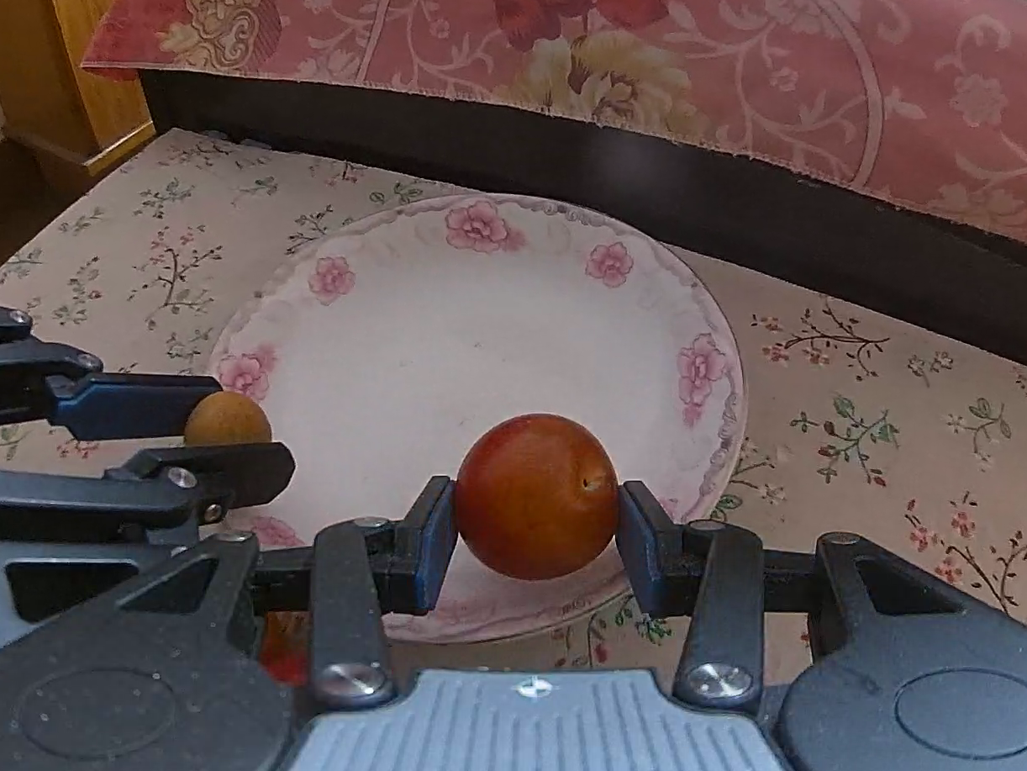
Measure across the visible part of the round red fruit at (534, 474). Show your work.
True size ≈ 3.7 cm
Edge pixels: (534, 413), (534, 581)
Apparent size = 581 − 413 = 168 px
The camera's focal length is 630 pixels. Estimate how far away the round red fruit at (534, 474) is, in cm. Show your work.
Depth = focal length × true size / apparent size = 630 × 3.7 / 168 = 13.9 cm
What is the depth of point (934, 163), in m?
0.199
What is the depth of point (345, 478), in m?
0.197
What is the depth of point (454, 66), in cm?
27.6
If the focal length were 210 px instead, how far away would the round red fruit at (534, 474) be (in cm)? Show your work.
Depth = focal length × true size / apparent size = 210 × 3.7 / 168 = 4.6 cm
